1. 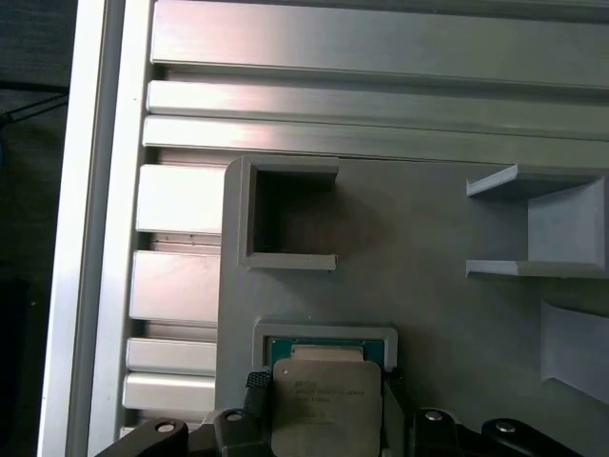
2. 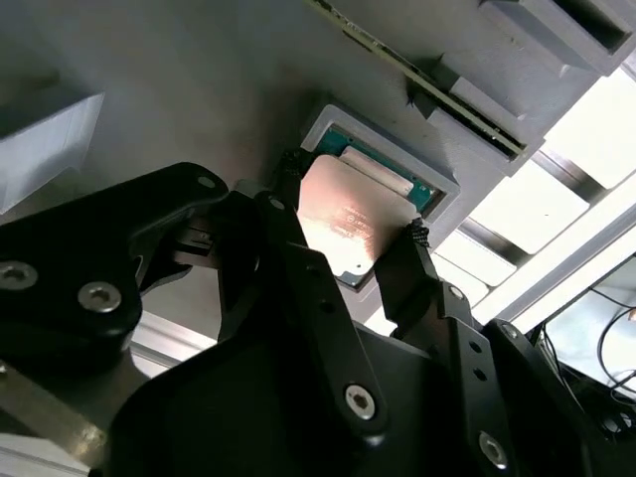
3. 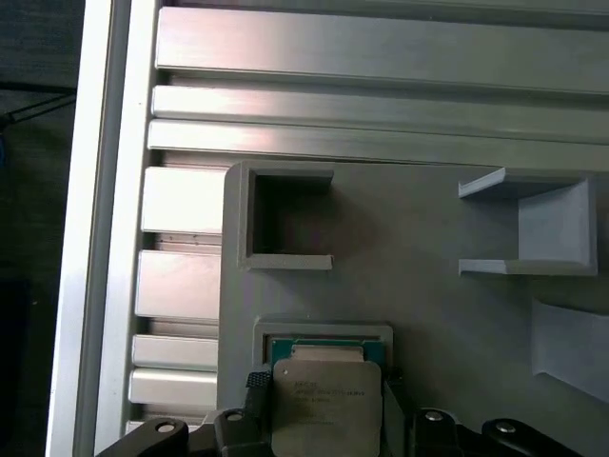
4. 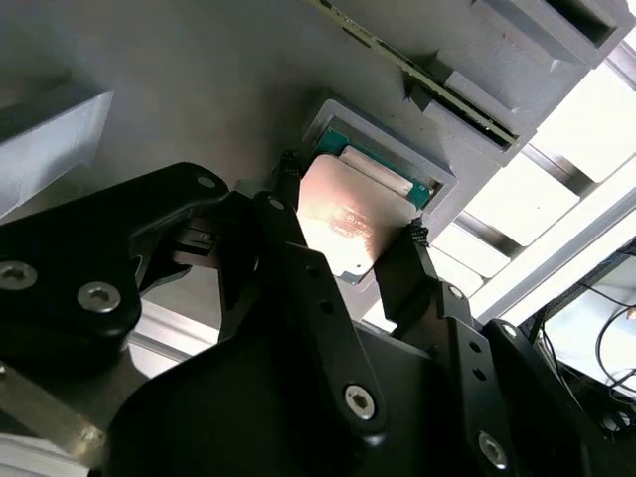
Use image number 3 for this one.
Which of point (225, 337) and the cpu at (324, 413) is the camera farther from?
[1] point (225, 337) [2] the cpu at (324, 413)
[1]

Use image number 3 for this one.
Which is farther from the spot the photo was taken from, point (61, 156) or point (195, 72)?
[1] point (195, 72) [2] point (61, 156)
[2]

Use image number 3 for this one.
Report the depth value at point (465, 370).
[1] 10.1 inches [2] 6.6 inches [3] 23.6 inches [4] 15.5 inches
[2]

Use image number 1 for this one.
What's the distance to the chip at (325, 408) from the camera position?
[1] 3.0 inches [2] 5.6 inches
[2]

